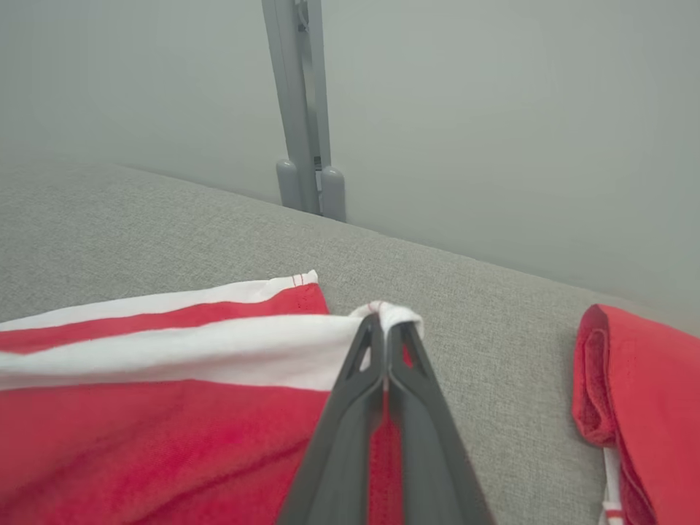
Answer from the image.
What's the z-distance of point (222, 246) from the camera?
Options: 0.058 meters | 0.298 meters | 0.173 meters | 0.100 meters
0.298 meters
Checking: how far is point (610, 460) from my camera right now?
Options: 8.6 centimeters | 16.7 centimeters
16.7 centimeters
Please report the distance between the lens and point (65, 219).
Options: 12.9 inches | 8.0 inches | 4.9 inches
12.9 inches
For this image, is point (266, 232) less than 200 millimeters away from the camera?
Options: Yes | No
No
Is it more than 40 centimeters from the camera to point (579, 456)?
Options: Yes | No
No
